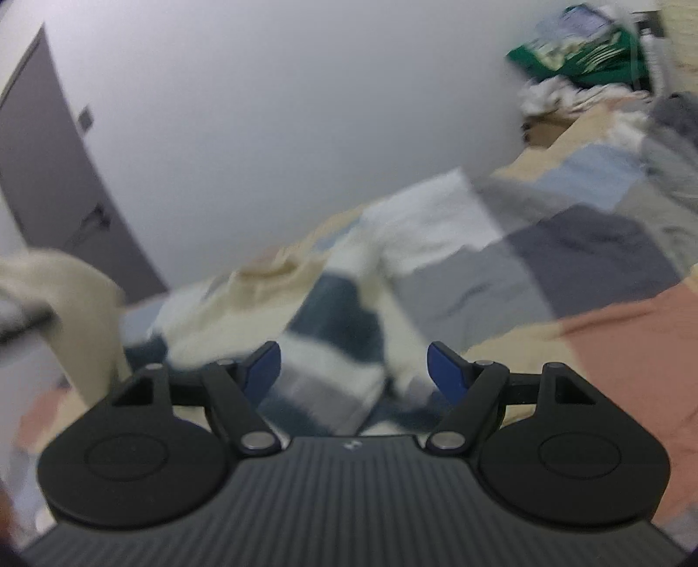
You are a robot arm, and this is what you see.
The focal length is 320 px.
How long would a straight line from the green garment at [580, 52] to the surface at [292, 122] be? [millimeters] 977 mm.
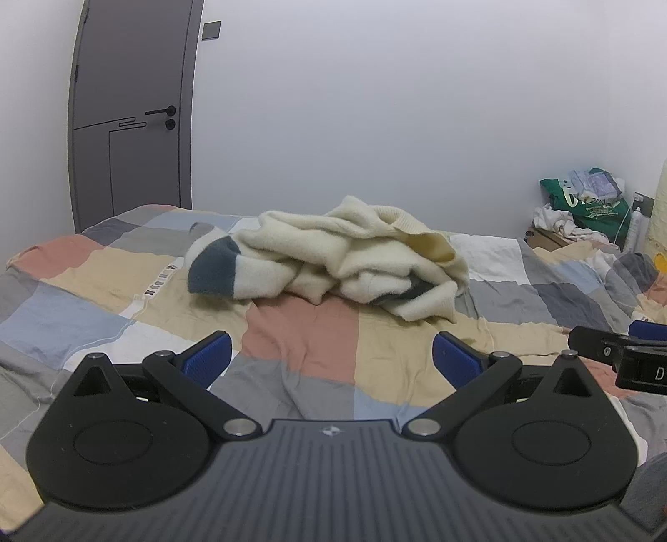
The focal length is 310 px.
How long would a straight line from the cream fleece garment at [334, 259] to the grey door at [129, 121] be? [millimeters] 1591 mm.
